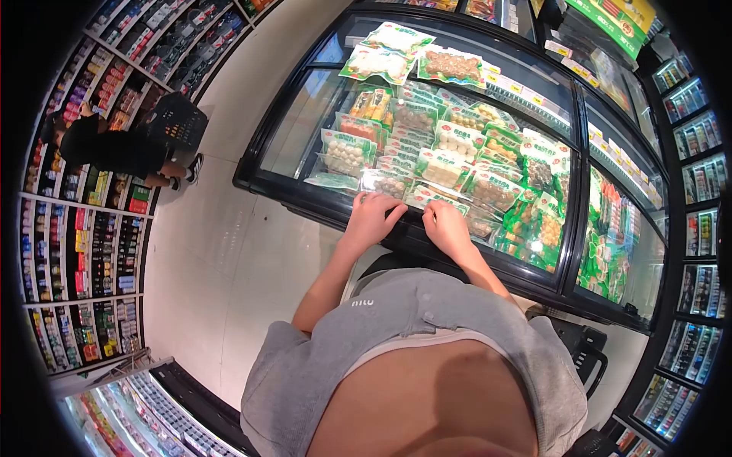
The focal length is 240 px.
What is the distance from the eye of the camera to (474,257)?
14.96 inches

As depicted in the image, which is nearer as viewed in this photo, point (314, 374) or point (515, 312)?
point (314, 374)

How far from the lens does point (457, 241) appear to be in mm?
388

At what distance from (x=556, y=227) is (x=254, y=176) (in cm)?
107.2

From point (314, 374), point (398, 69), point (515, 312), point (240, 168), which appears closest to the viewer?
point (314, 374)

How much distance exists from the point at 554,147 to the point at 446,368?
0.976 meters

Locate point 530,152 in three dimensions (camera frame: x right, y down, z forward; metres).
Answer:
(0.586, -0.325, 0.701)

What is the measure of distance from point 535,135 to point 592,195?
374mm

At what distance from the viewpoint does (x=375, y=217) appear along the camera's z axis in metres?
0.410

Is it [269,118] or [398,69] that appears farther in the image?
[269,118]

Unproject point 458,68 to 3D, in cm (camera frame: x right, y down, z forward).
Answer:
(21.8, -44.8, 46.8)

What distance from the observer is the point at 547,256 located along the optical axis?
28.79 inches

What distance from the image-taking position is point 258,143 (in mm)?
559

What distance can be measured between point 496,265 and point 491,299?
25.6 centimetres

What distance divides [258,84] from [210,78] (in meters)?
0.490

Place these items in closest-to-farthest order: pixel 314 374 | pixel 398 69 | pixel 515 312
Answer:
pixel 314 374 < pixel 515 312 < pixel 398 69

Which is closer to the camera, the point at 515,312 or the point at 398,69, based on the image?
the point at 515,312

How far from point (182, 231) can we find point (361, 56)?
1.724m

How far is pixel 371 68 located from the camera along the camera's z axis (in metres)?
0.498

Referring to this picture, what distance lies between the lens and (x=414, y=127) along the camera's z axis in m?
0.831

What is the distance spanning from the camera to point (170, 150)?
1.334 m

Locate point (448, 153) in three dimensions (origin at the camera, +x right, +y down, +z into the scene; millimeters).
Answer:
(258, -303, 772)

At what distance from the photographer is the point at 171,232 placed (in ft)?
4.486
